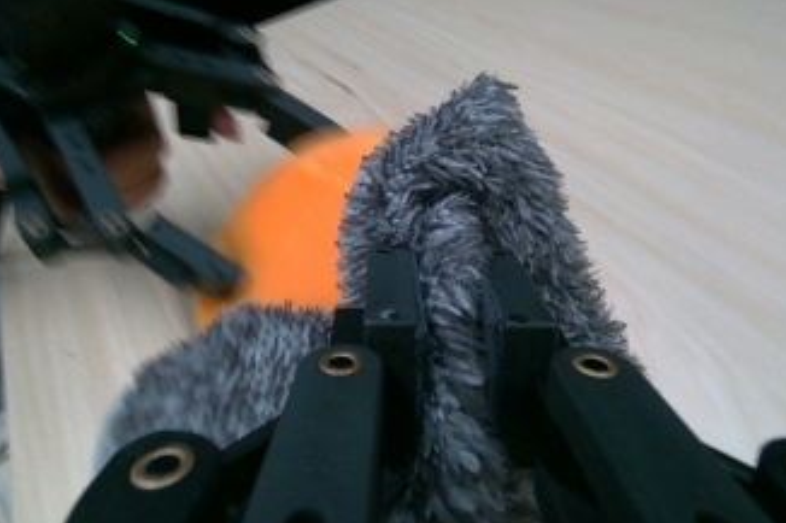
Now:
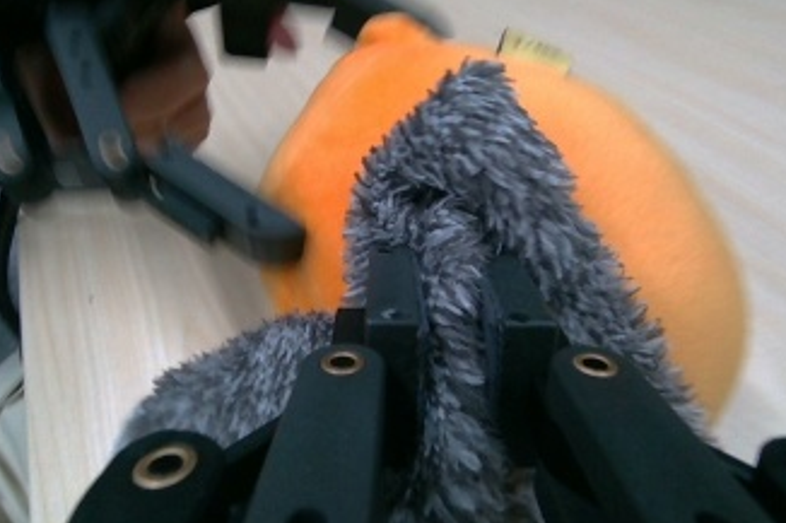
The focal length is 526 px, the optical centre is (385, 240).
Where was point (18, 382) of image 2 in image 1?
[5, 440]
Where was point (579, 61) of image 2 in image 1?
[531, 85]
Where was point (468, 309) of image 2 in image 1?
moved
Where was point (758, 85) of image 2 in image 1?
[698, 97]
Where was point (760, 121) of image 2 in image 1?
[701, 133]
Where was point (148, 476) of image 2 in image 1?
on the gripper
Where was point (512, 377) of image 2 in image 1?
on the gripper
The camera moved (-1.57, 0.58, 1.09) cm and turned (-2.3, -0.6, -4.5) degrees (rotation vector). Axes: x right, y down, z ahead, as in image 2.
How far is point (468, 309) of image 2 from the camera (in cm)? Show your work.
Same point in image 1: it moved, so can't triangulate
Depth ≈ 8.5 cm
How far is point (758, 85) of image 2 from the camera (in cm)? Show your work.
Same point in image 1: (698, 97)
Lens distortion: small
With the camera's turn undone = (698, 97) rotated by (2.3, 0.6, 4.5) degrees = (720, 99)
Shift in x = 720 - 758 = -38 px
Pixels from centre = 720 - 385 = 335 px
Depth = (focal length · move right - pixels from centre · move ahead) / shift = (526 · (-1.57) - 335 · 1.09) / (-38) = (-825.82 - 365.15) / (-38) = -1190.97 / (-38) = 31.3 cm
